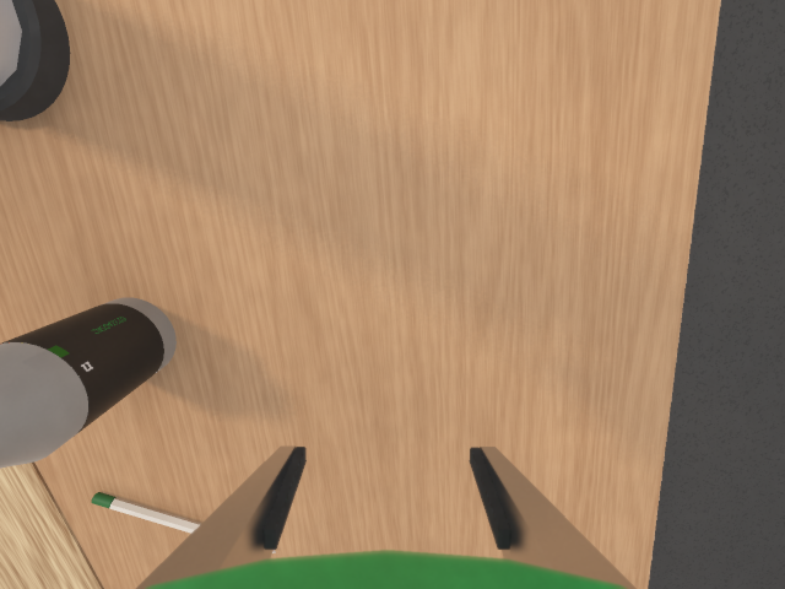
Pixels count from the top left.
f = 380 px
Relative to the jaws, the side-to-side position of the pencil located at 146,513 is 19 cm to the left.
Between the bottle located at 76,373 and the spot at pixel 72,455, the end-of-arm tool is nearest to the bottle located at 76,373.
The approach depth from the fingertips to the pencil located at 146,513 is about 17 cm.
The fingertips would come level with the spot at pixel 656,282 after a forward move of 17 cm.
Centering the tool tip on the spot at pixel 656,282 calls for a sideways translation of 18 cm to the right.
